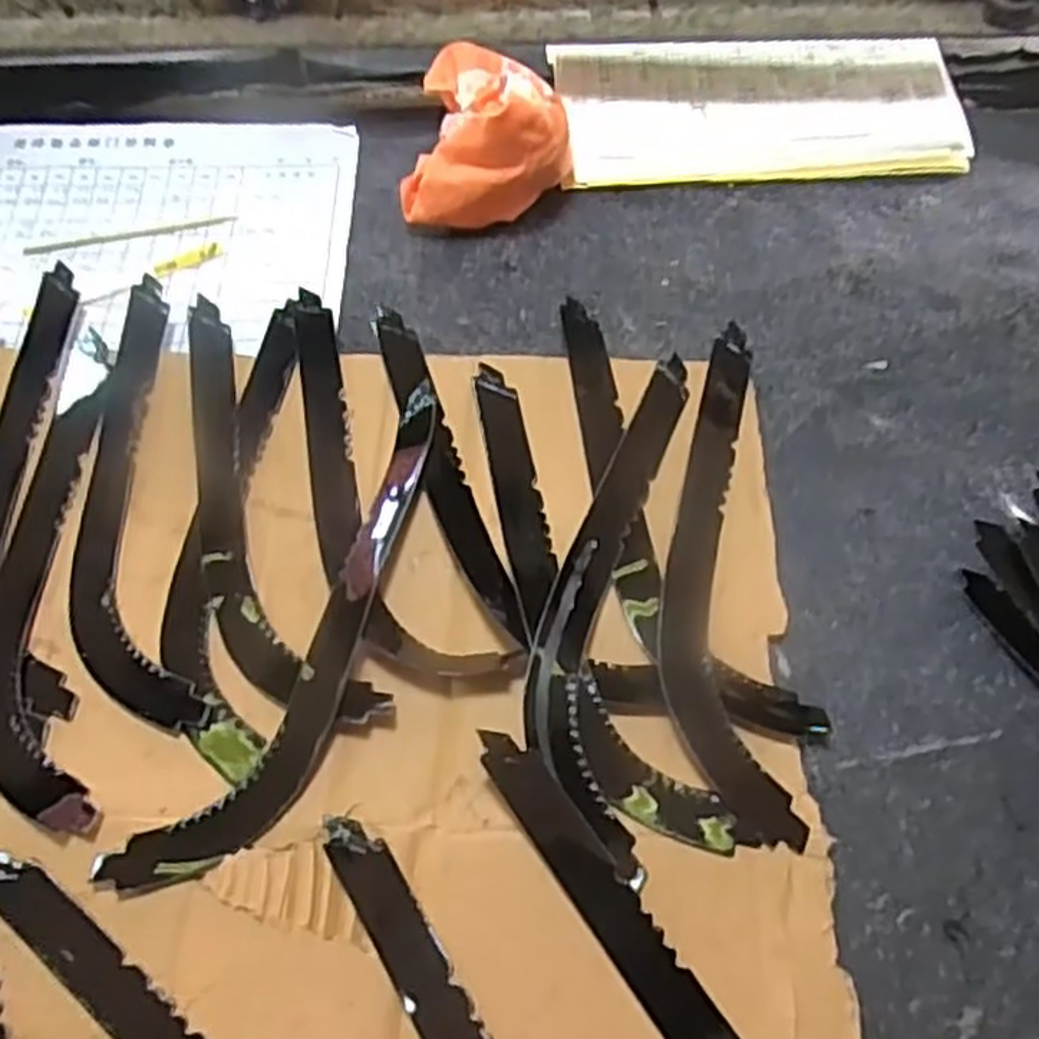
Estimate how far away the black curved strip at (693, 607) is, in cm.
35.4
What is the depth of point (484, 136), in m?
0.417
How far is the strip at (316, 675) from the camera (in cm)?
34.6
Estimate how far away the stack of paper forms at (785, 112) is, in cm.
48.7
